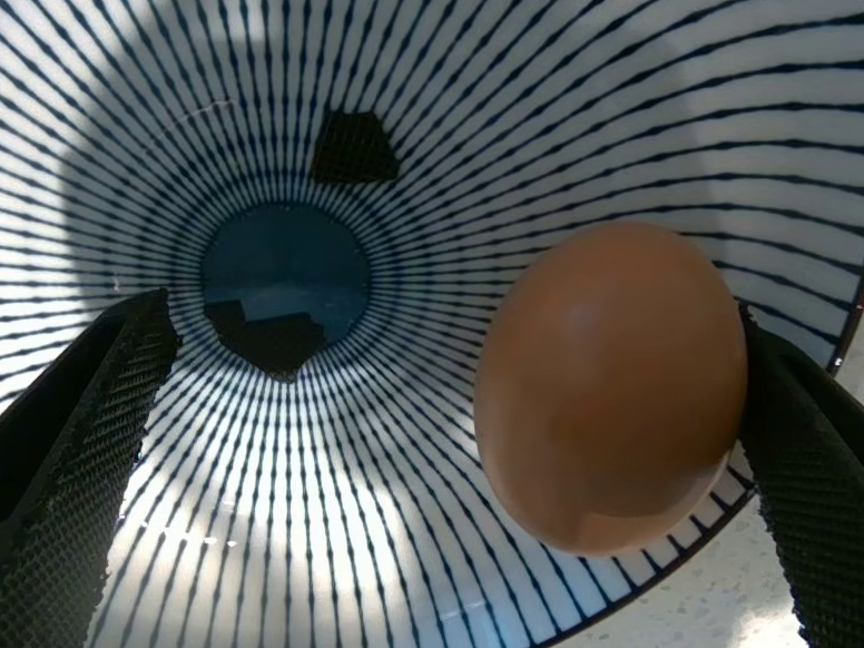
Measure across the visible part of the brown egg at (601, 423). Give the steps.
True size: about 5.5 cm
Edge pixels: (572, 551), (647, 224)
Apparent size = sqrt((647 - 572)^2 + (551 - 224)^2) = 335 px
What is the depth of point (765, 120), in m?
0.114
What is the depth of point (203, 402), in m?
0.148
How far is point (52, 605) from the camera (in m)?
0.083
